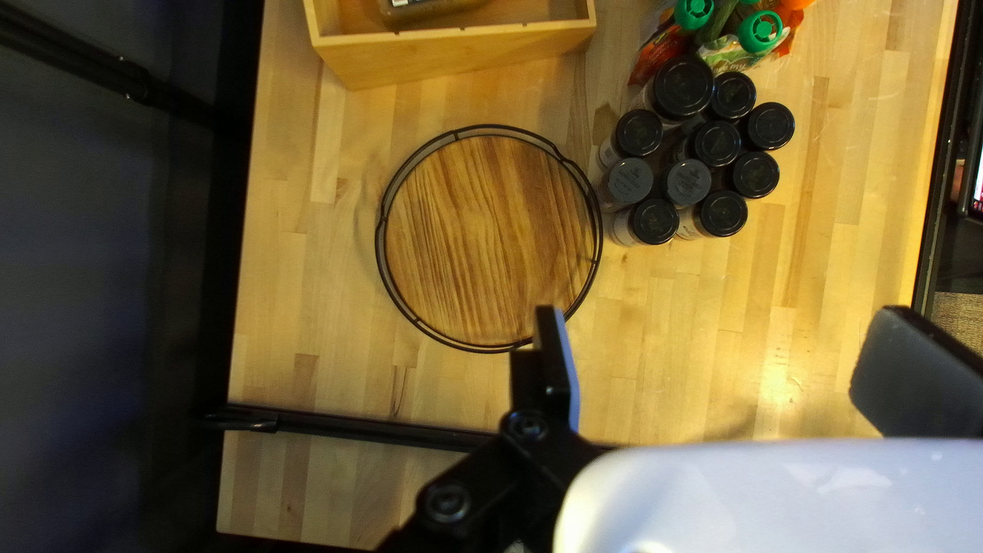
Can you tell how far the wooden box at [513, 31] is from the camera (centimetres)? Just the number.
51.4
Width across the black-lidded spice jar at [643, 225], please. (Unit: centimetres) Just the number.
4.0
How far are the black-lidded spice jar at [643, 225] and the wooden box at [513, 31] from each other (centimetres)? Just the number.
22.3
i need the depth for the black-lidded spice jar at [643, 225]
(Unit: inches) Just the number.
19.7
